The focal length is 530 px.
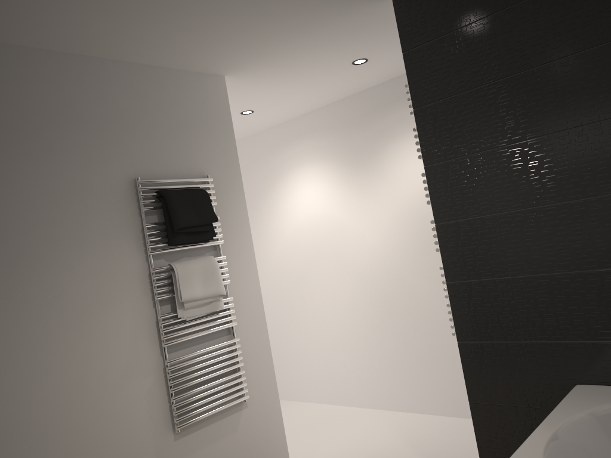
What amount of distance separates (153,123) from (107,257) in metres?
0.77

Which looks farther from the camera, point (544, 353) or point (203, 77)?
point (203, 77)

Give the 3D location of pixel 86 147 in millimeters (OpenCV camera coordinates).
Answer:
(-1051, -308, 2542)

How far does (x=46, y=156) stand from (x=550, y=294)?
2.27 meters

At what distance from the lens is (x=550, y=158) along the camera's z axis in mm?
2139

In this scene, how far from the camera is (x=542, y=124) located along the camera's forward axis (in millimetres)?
2151

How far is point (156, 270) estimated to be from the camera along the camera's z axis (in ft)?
8.70

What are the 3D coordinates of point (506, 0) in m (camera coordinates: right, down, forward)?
(0.84, -0.88, 2.21)

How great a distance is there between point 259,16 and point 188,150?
0.86m

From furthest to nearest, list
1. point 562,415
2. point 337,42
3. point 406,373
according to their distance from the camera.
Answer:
point 406,373, point 337,42, point 562,415

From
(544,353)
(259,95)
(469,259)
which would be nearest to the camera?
(544,353)

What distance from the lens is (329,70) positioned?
11.5ft

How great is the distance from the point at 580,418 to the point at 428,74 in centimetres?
155

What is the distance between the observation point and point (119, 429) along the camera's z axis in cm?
243

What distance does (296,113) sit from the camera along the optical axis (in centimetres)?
452

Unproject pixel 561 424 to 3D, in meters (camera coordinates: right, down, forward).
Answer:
(0.86, 0.72, 1.78)

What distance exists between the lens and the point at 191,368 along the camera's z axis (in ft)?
8.88

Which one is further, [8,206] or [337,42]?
[337,42]

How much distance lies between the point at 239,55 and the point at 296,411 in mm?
3096

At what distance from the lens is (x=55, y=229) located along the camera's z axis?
7.77ft

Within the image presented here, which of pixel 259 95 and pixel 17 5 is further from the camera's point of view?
pixel 259 95

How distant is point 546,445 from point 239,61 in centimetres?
242

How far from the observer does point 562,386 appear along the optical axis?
217 centimetres
